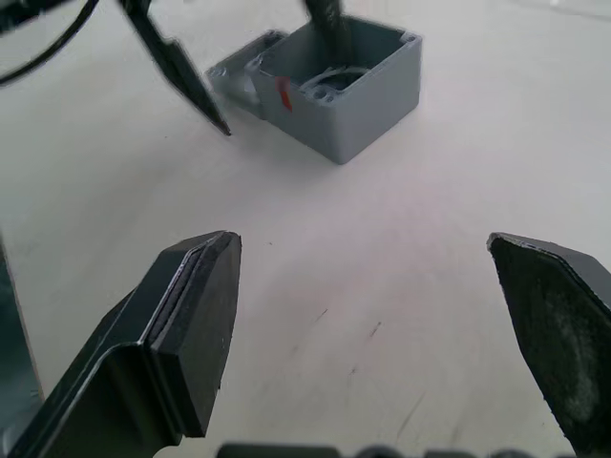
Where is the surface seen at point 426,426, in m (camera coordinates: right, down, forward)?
(0.039, 0.067, 0.124)

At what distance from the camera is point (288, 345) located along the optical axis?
0.150 metres

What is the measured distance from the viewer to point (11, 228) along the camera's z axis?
0.232m

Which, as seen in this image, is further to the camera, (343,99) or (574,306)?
(343,99)

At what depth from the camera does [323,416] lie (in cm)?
13.3

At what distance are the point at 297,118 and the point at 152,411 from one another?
17.5cm

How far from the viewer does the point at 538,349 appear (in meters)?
0.078

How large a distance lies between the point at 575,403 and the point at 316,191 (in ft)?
0.485

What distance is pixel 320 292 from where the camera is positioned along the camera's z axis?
0.527 feet

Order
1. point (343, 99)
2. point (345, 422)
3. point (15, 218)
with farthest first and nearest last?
1. point (15, 218)
2. point (343, 99)
3. point (345, 422)

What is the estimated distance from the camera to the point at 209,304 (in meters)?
0.072

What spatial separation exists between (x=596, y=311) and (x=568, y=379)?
15 mm

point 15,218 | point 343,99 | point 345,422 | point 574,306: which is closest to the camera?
point 574,306

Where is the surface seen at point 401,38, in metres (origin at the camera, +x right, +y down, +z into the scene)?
(0.050, -0.103, 0.203)

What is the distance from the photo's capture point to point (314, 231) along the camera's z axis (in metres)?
0.182

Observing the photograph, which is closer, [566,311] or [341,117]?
[566,311]

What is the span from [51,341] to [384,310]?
15.8cm

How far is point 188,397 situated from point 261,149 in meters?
0.183

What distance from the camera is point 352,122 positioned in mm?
194

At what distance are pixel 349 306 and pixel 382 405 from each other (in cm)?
3.9

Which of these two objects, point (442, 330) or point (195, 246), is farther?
point (442, 330)

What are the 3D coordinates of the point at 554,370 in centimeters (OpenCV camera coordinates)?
(4.8, 2.8, 7.3)

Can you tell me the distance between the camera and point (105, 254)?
0.201 m
